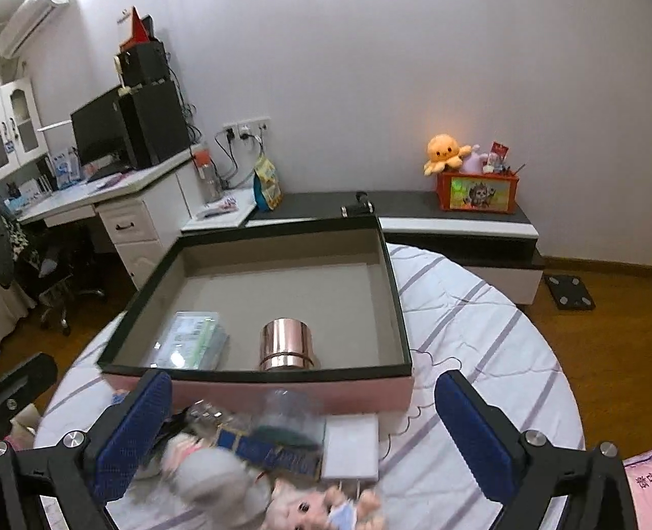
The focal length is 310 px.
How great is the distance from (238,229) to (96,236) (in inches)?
84.10

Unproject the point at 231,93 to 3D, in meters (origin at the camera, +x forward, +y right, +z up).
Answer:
(1.264, -0.422, 0.807)

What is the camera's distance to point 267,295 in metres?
0.37

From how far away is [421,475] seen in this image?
0.590 feet

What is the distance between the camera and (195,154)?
1.34 metres

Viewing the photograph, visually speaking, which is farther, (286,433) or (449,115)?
(449,115)

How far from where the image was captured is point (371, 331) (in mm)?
304

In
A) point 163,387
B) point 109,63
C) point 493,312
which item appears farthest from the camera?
point 109,63

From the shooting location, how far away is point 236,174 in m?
1.49

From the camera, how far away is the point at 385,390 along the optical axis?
214 millimetres

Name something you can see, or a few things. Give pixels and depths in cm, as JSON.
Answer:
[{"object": "white card", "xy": [352, 447], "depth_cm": 19.3}, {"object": "green label", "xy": [193, 338], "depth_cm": 27.6}, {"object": "upright copper cup", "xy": [285, 345], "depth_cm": 24.6}, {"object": "shallow box", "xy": [257, 376], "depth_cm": 21.0}, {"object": "small doll", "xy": [323, 515], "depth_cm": 13.5}]

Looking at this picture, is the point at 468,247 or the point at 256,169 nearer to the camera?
the point at 468,247

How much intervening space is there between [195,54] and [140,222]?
856 millimetres

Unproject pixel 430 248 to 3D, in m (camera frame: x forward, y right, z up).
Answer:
(1.125, 0.389, 0.062)

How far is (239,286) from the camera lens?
0.39m

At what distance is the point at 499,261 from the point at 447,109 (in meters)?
0.66

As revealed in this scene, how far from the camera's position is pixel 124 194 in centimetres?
106.1

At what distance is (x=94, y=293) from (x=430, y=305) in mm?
2055
